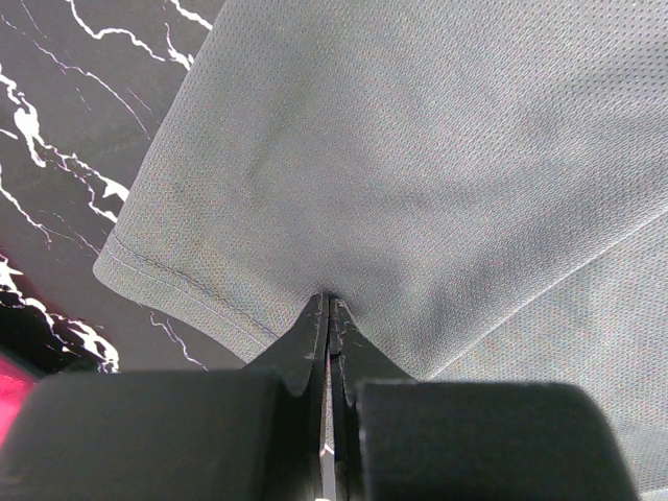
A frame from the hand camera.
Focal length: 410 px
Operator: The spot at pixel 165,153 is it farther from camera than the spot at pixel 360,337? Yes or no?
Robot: Yes.
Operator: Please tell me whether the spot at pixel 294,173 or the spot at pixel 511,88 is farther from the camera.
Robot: spot at pixel 294,173
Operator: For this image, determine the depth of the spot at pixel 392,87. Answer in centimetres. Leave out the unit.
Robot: 11.0
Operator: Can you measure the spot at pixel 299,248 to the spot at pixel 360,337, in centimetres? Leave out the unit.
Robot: 5.0
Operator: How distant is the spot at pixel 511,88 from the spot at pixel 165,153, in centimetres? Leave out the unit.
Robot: 10.6
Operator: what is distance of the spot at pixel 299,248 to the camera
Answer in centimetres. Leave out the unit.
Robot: 14.2
